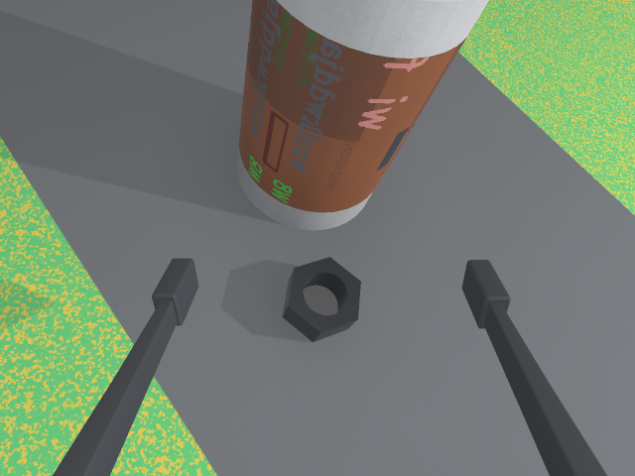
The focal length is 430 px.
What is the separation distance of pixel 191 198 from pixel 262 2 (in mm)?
87

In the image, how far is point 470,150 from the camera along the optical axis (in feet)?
0.737

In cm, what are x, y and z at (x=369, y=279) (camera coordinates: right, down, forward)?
(2.1, 1.7, 17.7)

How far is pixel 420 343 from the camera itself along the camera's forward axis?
0.169 metres

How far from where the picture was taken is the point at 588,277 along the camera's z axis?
203 mm

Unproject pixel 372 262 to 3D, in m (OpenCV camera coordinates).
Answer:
(0.023, 0.010, 0.181)

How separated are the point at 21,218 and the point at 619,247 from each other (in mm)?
267

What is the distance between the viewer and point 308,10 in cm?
9.9

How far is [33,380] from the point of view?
0.443 ft

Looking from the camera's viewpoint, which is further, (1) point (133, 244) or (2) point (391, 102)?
(1) point (133, 244)

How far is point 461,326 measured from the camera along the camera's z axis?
0.176 meters

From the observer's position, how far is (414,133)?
0.726ft

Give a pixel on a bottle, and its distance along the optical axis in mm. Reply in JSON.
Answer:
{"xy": [337, 97], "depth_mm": 116}

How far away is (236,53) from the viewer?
21.9 centimetres

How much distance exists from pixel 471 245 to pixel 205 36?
6.62 inches

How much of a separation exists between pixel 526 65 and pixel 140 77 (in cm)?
22.8

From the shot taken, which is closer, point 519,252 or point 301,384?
point 301,384

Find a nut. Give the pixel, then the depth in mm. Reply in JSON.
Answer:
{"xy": [327, 280], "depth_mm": 165}

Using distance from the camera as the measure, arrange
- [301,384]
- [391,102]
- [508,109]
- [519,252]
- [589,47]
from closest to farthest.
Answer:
1. [391,102]
2. [301,384]
3. [519,252]
4. [508,109]
5. [589,47]
